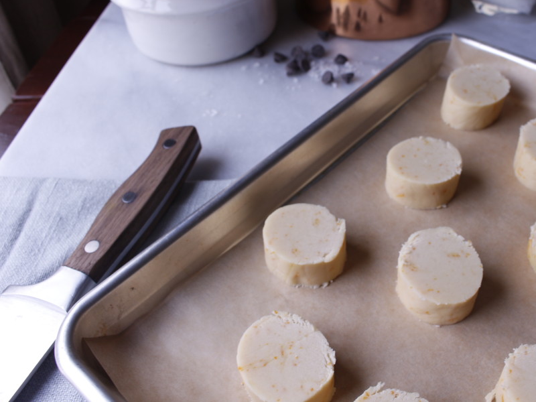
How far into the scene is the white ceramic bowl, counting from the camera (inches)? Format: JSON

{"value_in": 23.3}

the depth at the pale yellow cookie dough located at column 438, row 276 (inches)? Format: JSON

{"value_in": 17.9}

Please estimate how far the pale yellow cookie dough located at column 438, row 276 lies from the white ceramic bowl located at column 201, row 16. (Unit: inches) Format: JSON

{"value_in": 10.6}

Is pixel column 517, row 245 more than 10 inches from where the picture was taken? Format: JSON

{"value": true}

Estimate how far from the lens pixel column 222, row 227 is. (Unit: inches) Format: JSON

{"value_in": 18.7}

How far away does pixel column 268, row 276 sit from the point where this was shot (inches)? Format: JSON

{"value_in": 18.5}

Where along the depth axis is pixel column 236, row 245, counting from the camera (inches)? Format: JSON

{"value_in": 18.9}

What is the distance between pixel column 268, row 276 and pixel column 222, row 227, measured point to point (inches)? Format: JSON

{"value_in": 1.5}

